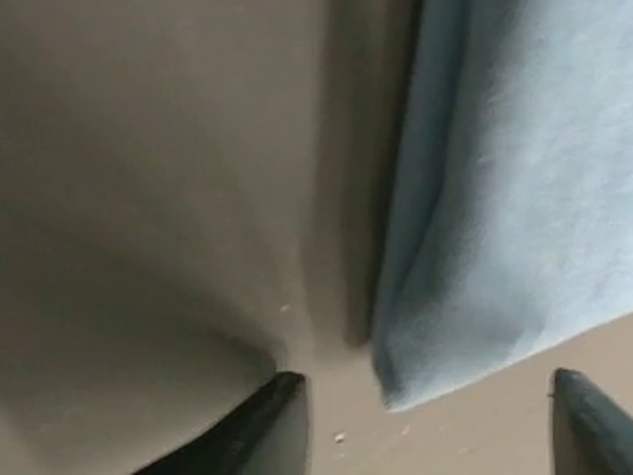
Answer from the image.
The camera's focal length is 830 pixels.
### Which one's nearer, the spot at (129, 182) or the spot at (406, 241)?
the spot at (129, 182)

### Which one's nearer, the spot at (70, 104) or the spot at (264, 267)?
the spot at (70, 104)

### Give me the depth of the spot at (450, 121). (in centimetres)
~12.7 centimetres

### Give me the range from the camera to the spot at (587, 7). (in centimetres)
~11.7 centimetres

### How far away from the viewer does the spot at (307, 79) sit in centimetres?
~11.6 centimetres

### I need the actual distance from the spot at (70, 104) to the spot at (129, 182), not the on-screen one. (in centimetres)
~1.4 centimetres

